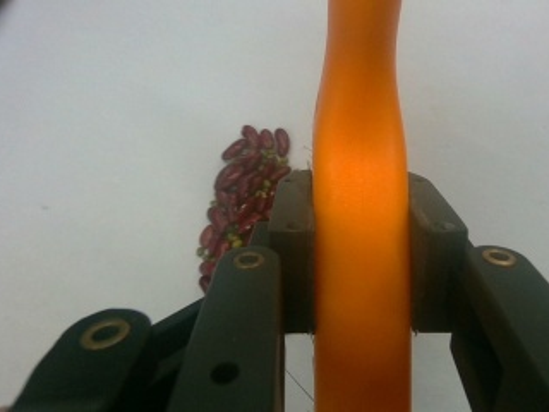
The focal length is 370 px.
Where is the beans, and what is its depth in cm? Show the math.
Location: (244, 198)
Opposite edges: (199, 281), (270, 132)
Size in the image = √((270 - 199)² + (281 - 132)²) = 165 px
Real size ≈ 9.2 cm
Distance = focal length × real size / size in the image = 370 × 9.2 / 165 = 20.6 cm
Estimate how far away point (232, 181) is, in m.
0.212
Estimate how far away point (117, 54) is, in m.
0.247
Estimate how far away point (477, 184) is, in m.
0.201
